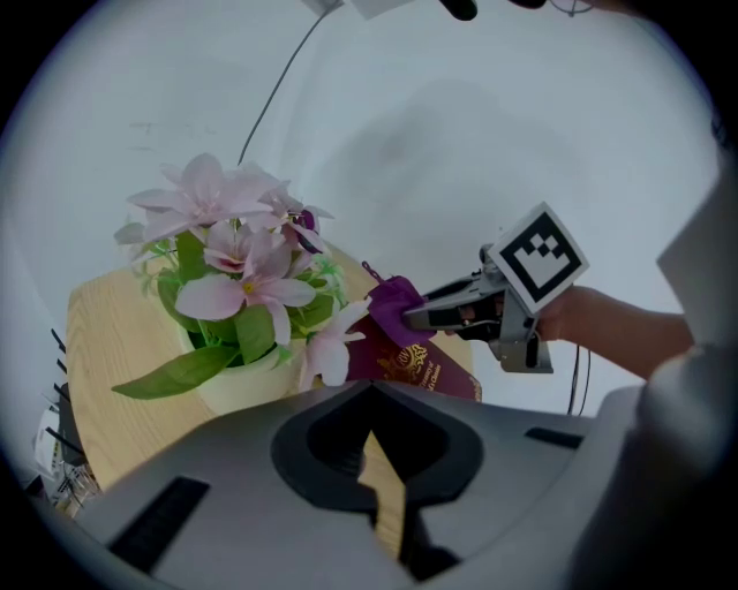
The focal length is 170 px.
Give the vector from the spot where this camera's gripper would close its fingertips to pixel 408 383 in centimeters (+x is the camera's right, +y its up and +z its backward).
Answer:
(3.9, -5.3, -8.3)

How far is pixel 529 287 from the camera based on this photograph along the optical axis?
108 millimetres

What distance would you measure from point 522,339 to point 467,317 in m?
0.06

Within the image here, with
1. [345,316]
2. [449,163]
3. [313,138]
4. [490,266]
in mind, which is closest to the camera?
[345,316]

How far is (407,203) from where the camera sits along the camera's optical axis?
39.6cm

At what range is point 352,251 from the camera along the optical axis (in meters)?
0.52

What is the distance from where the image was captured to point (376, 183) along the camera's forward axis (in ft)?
1.34

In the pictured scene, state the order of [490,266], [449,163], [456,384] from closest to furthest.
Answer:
[490,266] < [456,384] < [449,163]

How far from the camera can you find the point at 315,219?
11.9cm

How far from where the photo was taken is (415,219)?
1.327ft

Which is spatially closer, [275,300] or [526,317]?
[275,300]

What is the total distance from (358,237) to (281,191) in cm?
40.3

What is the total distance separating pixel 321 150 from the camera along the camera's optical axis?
42.2cm

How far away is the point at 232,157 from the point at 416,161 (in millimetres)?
463

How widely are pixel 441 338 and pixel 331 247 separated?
40.3 centimetres

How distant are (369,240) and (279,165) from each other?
0.37m

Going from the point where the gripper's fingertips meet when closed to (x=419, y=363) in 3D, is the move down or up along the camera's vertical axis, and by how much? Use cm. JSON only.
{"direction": "down", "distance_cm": 4.3}

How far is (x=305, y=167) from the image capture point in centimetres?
46.2

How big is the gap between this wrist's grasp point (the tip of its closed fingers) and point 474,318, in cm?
11.4

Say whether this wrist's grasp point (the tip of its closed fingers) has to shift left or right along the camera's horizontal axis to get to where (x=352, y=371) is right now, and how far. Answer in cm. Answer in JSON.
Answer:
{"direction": "left", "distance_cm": 2.7}

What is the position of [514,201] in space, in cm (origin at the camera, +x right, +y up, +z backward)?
(31.8, 20.7, -29.0)

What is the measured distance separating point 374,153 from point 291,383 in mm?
514

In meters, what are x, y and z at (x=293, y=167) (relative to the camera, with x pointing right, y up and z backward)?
(-0.241, 0.402, -0.452)

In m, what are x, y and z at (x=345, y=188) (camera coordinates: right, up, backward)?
(-0.069, 0.302, -0.446)

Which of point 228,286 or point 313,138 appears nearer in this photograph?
point 228,286

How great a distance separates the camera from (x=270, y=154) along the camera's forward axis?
1.250 ft

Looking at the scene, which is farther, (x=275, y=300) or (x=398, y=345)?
(x=398, y=345)
